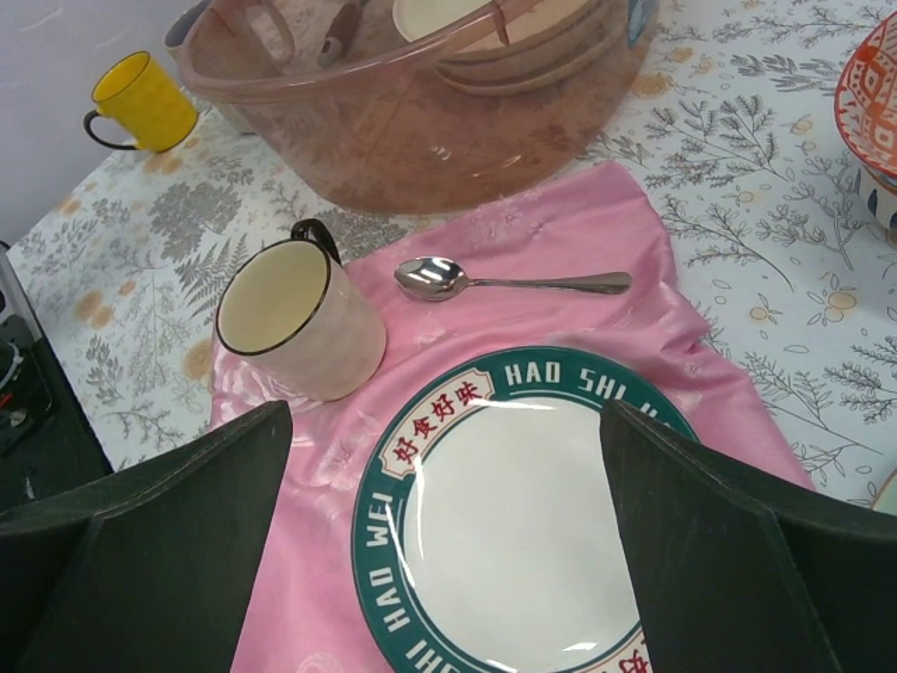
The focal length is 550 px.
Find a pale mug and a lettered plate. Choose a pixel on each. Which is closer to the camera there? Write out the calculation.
Pale mug: pixel (300, 288), depth ≈ 37.2 cm
Lettered plate: pixel (491, 564), depth ≈ 29.9 cm
Compare the depths: 29.9 < 37.2
Answer: lettered plate
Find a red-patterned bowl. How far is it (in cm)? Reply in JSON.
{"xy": [866, 87], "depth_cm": 26.4}
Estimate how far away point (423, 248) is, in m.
0.42
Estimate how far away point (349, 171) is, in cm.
42.1
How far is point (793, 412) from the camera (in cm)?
28.7
